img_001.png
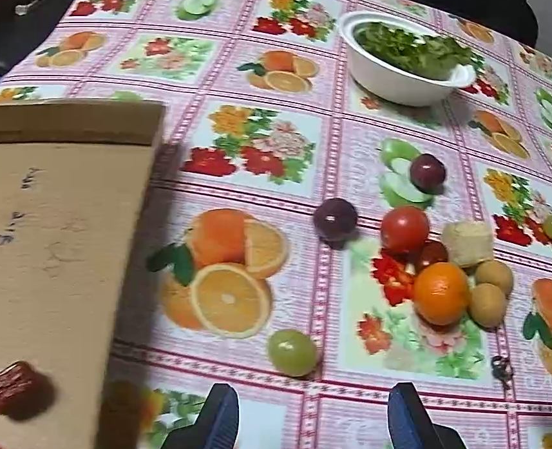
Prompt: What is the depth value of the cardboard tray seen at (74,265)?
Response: about 210 mm

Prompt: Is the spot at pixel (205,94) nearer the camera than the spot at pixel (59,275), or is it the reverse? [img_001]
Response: the spot at pixel (59,275)

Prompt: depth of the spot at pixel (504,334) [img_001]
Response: about 220 mm

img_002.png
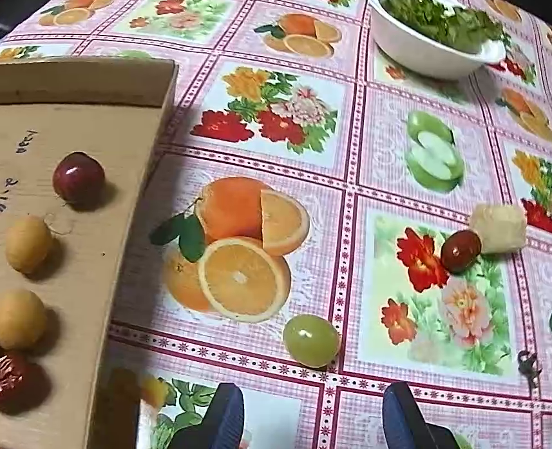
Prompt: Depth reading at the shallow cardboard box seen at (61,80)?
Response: about 241 mm

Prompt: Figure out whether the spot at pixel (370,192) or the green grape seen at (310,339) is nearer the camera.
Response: the green grape seen at (310,339)

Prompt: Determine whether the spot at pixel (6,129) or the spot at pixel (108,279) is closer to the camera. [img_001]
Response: the spot at pixel (108,279)

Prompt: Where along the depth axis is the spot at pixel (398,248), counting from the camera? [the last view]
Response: about 221 mm

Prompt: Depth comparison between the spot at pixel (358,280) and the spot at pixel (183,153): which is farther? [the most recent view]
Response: the spot at pixel (183,153)

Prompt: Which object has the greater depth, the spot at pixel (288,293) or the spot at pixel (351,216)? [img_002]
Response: the spot at pixel (351,216)

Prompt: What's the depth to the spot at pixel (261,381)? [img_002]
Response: about 165 mm

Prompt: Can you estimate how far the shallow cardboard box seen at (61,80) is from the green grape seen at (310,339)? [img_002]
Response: about 241 mm

